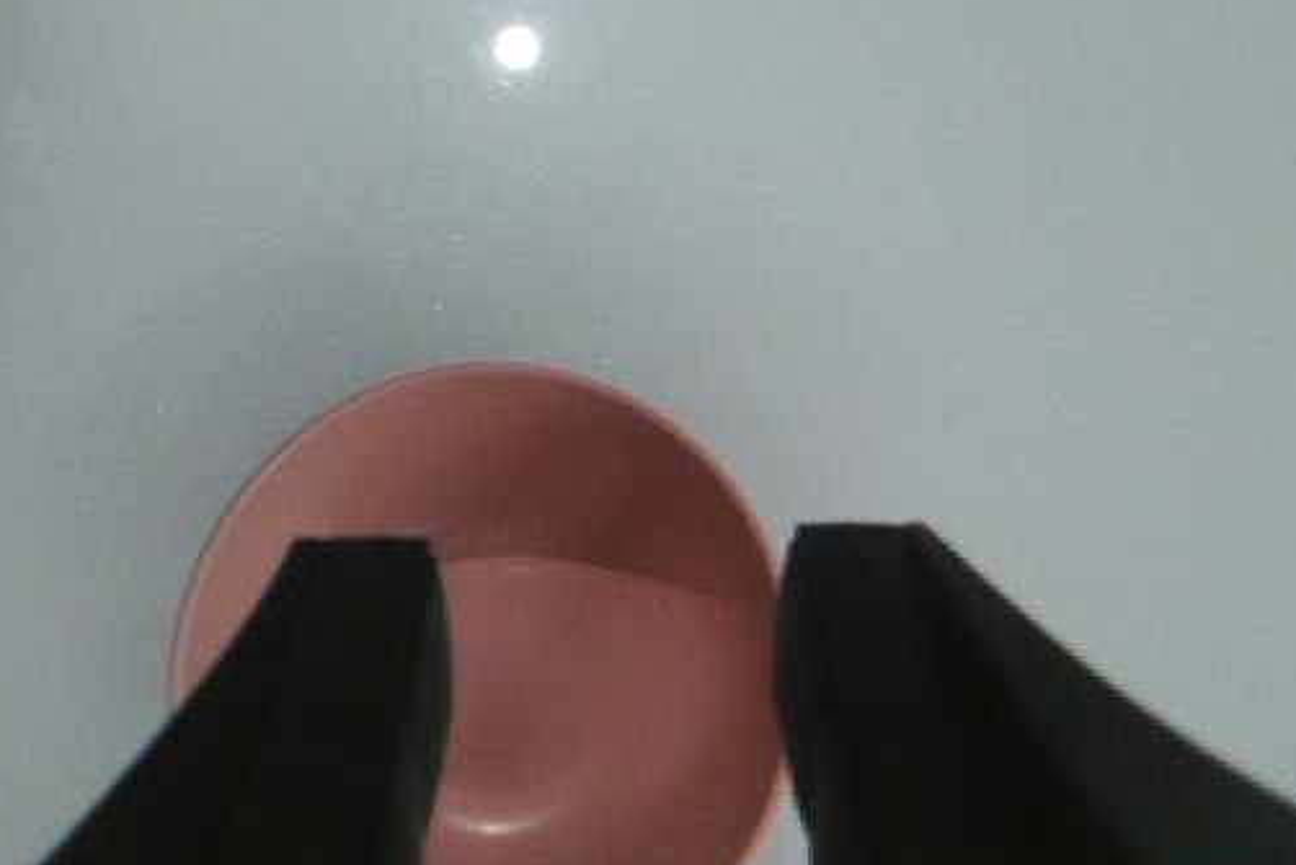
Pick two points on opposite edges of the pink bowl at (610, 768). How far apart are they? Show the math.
Actual size: about 13.0 cm
Edge pixels: (290, 440), (746, 853)
Size in the image = sqrt((746 - 290)^2 + (853 - 440)^2) = 615 px
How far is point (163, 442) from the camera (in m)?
0.343
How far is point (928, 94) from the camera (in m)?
0.381
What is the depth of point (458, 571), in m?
0.319
